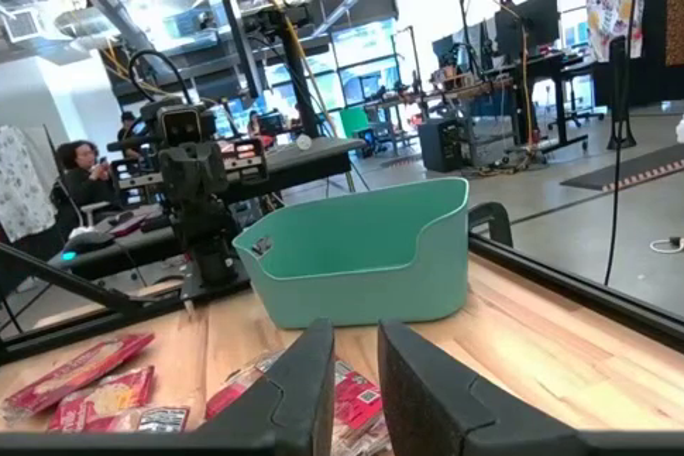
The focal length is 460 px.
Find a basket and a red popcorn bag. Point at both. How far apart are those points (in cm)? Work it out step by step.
Basket: pixel (356, 256), depth ≈ 66.0 cm
Red popcorn bag: pixel (112, 352), depth ≈ 58.2 cm
Gap across the image ≈ 34.1 cm
Depth gap = 66.0 - 58.2 = 7.8 cm
Distance = sqrt(gap across the image^2 + depth gap^2) = sqrt(34.1^2 + 7.8^2) = 35.0 cm
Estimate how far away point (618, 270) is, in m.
2.066
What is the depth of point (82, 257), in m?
0.981
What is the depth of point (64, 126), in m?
4.784
